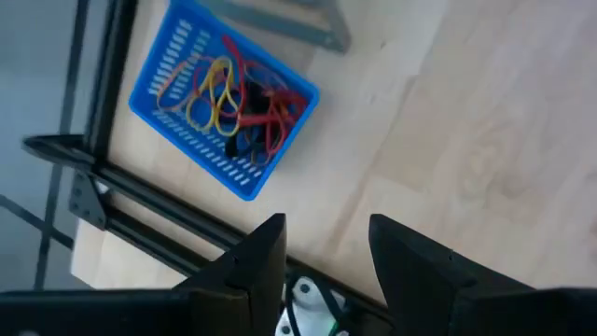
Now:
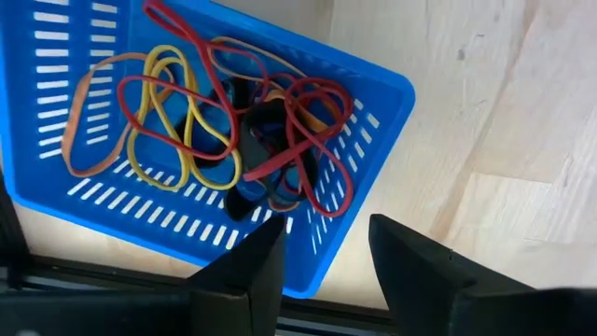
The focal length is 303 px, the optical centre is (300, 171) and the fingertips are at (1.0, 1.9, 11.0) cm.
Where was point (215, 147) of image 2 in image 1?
[230, 111]
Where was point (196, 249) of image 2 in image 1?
[208, 163]
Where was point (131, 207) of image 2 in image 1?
[181, 133]
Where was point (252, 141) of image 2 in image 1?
[248, 110]
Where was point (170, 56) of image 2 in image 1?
[226, 63]
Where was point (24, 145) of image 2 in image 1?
[145, 81]
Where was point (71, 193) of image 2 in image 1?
[154, 114]
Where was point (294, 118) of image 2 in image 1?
[273, 105]
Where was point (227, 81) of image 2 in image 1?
[248, 82]
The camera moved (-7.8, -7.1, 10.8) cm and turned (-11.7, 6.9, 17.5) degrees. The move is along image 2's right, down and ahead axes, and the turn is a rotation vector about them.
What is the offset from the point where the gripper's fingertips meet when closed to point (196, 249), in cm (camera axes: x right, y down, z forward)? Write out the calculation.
In image 1: (208, 163)
Lens distortion: small
With the camera's turn undone = (208, 163) rotated by (11.7, -6.9, -17.5) degrees = (157, 135)
Disparity in y = 135 - 249 = -114 px
Pixels from centre = 135 - 171 = -36 px
Depth = (focal length * move down - pixels from centre * move ahead) / disparity = (303 * (-7.1) - (-36) * 10.8) / (-114) = (-2151.3 - (-388.8)) / (-114) = -1762.5 / (-114) = 15.5 cm
Right of the camera = (x - centre x) * depth / focal length = (196 - 300) * 15.5 / 303 = -5.3 cm
Down from the camera = (y - centre y) * depth / focal length = (249 - 171) * 15.5 / 303 = 4.0 cm
From the fingertips = (right, down, depth) - fingertips = (-5.3, 4.0, 15.5) - (1.0, 1.9, 11.0) = (-6.3, 2.1, 4.5) cm
Would the fingertips close on that exact spot? no
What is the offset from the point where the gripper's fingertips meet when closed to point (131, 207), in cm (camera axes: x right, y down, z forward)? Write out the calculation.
In image 1: (181, 133)
Lens distortion: small
With the camera's turn undone = (181, 133) rotated by (11.7, -6.9, -17.5) degrees = (115, 112)
Disparity in y = 112 - 207 = -95 px
Pixels from centre = 112 - 171 = -59 px
Depth = (focal length * move down - pixels from centre * move ahead) / disparity = (303 * (-7.1) - (-59) * 10.8) / (-95) = (-2151.3 - (-637.2)) / (-95) = -1514.1 / (-95) = 15.9 cm
Right of the camera = (x - centre x) * depth / focal length = (131 - 300) * 15.9 / 303 = -8.9 cm
Down from the camera = (y - centre y) * depth / focal length = (207 - 171) * 15.9 / 303 = 1.9 cm
From the fingertips = (right, down, depth) - fingertips = (-8.9, 1.9, 15.9) - (1.0, 1.9, 11.0) = (-9.9, 0.0, 4.9) cm
Would the fingertips close on that exact spot? no
